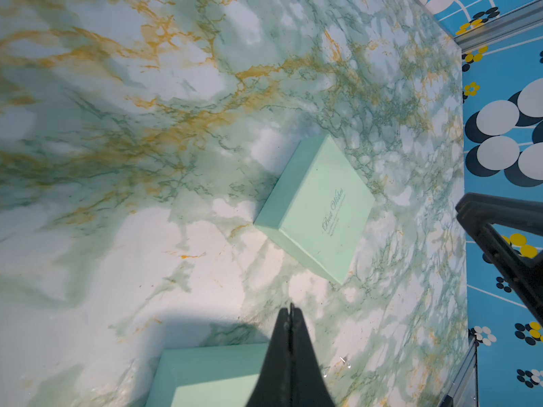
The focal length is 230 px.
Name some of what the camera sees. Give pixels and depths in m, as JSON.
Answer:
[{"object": "two-tone box", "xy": [209, 373], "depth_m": 0.146}, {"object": "earrings", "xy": [344, 361], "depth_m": 0.271}, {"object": "table", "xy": [90, 282], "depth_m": 0.135}]

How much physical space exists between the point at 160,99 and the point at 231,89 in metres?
0.054

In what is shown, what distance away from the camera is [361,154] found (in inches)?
11.25

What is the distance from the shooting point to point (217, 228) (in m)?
0.176

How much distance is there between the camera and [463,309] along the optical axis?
552 mm

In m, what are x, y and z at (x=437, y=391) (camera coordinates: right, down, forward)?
(0.324, 0.344, 0.444)

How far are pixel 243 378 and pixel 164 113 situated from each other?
0.557ft

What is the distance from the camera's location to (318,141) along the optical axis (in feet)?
0.656

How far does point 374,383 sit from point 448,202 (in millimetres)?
375

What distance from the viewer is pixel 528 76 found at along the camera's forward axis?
48.1 cm

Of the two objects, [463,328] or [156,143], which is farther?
[463,328]

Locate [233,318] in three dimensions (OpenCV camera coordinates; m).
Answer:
(-0.029, 0.085, 0.185)

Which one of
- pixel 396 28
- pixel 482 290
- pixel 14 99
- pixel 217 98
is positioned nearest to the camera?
pixel 14 99

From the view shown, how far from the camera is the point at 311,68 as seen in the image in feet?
0.747

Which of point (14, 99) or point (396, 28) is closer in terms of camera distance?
point (14, 99)

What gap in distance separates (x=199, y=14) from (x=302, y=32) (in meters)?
0.107

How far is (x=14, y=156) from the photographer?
4.56 inches

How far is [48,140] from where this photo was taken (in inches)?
4.80
